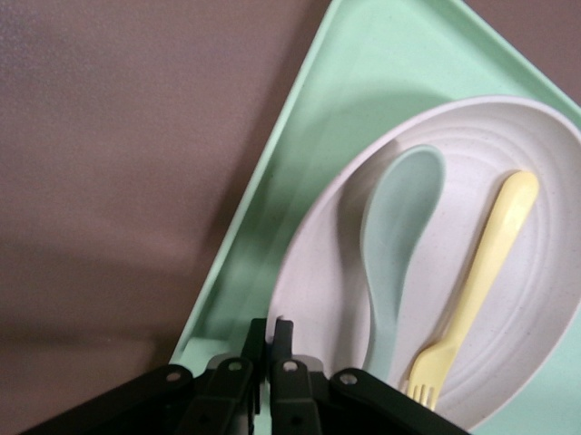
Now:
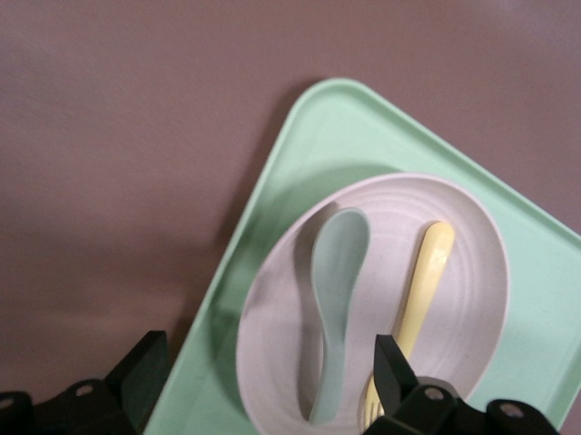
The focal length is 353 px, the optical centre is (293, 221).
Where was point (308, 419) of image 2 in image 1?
hidden
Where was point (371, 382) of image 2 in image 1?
[416, 364]
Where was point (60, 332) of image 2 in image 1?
[26, 293]
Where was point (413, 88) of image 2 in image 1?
out of view
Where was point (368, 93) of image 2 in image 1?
out of view
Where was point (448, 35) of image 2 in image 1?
out of view
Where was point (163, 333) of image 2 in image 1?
on the gripper
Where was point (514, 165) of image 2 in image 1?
out of view
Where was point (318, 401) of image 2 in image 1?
hidden
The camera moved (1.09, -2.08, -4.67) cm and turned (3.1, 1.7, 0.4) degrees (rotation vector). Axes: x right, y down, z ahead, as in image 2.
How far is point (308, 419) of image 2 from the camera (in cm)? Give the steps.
In image 1: hidden, so can't triangulate
Estimated depth ≈ 23.2 cm
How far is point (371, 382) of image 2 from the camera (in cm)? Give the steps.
In image 1: (416, 364)
Lens distortion: small
Corrected for the turn = (416, 364) rotated by (-3.1, -1.7, -0.4) degrees = (408, 384)
Shift in x = 408 − 371 = 37 px
Pixels from centre = 408 − 293 = 115 px
Depth = (focal length × move right − pixels from centre × move ahead) / shift = (353 × 1.09 − 115 × (-4.67)) / 37 = (384.77 − (-537.05)) / 37 = 921.82 / 37 = 24.9 cm
